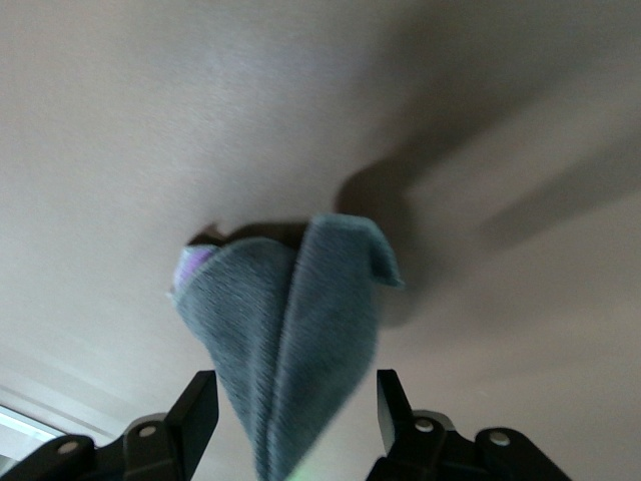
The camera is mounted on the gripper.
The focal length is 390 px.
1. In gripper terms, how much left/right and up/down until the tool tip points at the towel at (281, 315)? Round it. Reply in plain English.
1 centimetre to the left and 2 centimetres up to line up with the towel.
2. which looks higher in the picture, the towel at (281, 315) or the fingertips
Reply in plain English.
In the picture, the towel at (281, 315) appears higher than the fingertips.
